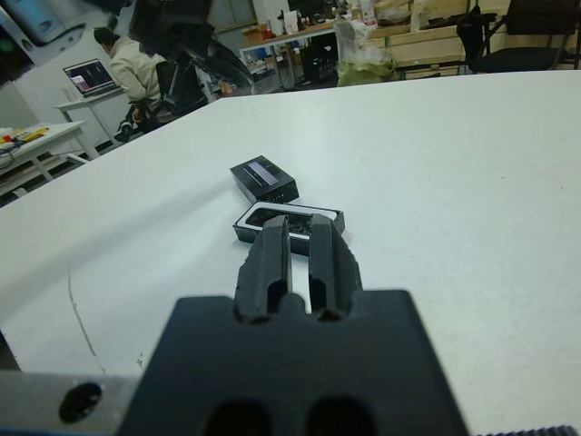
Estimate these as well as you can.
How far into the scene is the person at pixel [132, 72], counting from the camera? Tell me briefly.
The estimated depth of the person at pixel [132, 72] from the camera is 1944 millimeters.

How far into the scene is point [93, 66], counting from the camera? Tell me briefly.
The estimated depth of point [93, 66] from the camera is 2351 millimeters.

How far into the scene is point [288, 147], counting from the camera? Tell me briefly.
The estimated depth of point [288, 147] from the camera is 469 millimeters.

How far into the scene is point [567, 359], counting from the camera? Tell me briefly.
The estimated depth of point [567, 359] from the camera is 144 millimeters.

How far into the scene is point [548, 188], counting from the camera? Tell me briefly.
The estimated depth of point [548, 188] from the camera is 252 millimeters.

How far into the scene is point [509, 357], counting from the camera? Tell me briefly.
The estimated depth of point [509, 357] from the camera is 153 millimeters.

